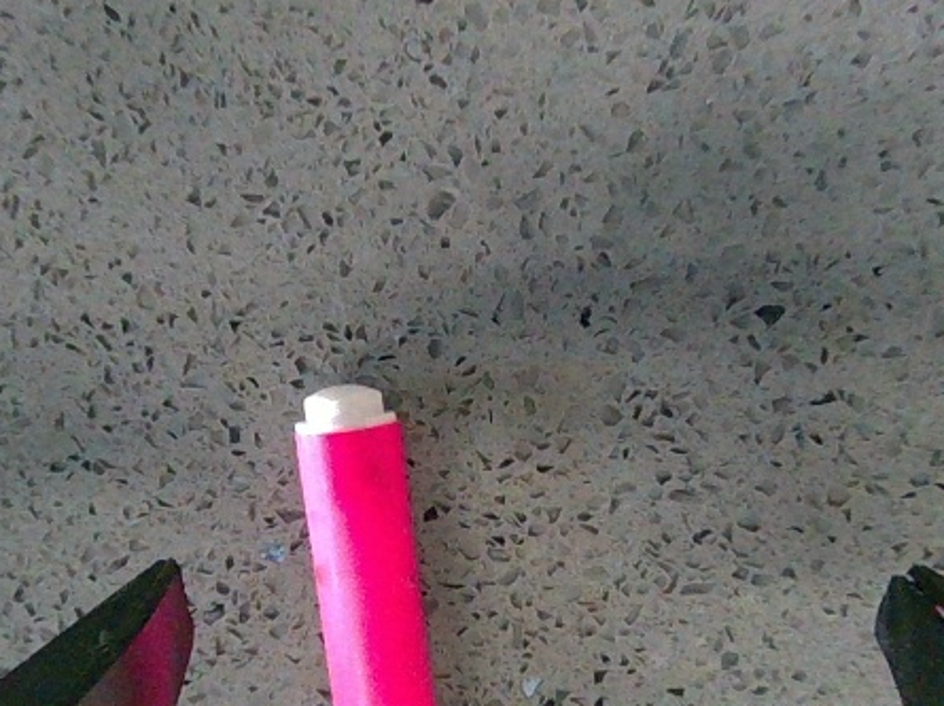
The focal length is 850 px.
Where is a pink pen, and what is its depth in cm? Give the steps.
Position in the image: (353, 465)
Edge pixels: (328, 650), (425, 638)
Size in the image = sqrt((425 - 328)**2 + (650 - 638)**2) = 98 px
Real size ~ 1.4 cm
Depth = focal length * real size / size in the image = 850 * 1.4 / 98 = 12.1 cm
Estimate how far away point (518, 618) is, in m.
0.127
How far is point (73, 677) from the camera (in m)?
0.077
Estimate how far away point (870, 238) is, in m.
0.116
